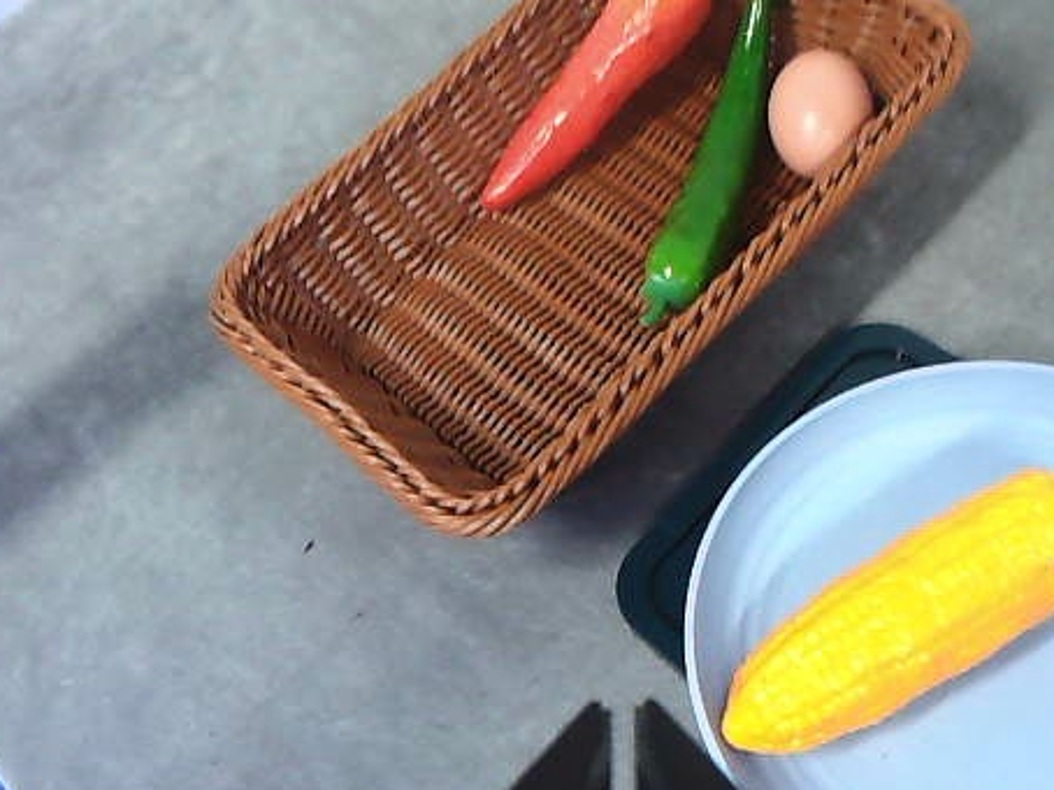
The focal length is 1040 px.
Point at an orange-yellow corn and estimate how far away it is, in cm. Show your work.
Pixel: (973, 577)
Endpoints: (872, 558), (950, 677)
Span in the image = √((950 − 872)² + (677 − 558)²) = 142 px
Physical span ≈ 4.3 cm
Depth = focal length × physical span / span in the image = 1040 × 4.3 / 142 = 31.5 cm
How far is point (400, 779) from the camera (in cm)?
38.7
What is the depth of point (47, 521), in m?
0.484
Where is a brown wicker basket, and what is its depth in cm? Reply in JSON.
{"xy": [467, 345], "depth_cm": 45.8}
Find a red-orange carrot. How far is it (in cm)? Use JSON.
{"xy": [658, 5], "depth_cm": 45.7}
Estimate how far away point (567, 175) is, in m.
0.491
